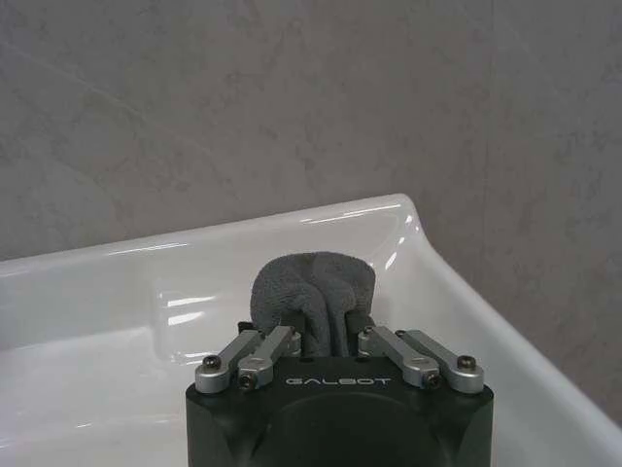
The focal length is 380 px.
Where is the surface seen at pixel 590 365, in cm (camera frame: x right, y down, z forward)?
(34.2, 15.6, 45.3)

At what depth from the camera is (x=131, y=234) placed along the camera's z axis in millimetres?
309

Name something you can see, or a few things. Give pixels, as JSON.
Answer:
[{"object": "dark towel", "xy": [313, 293]}]

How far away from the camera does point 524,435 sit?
15.6cm

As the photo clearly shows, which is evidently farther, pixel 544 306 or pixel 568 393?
pixel 544 306

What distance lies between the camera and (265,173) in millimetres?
306

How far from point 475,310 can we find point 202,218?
0.702 feet

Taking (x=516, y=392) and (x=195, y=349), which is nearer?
(x=516, y=392)

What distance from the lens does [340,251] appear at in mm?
299

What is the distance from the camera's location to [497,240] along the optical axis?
0.366m

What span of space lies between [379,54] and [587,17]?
170mm

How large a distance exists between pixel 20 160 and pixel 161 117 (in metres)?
0.108

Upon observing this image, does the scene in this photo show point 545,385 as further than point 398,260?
No

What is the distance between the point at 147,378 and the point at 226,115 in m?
0.199

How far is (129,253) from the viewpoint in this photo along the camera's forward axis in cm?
29.5

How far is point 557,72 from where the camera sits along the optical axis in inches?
12.18

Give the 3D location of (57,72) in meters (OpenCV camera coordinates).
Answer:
(-0.171, -0.113, 0.259)

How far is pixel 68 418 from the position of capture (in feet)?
0.800
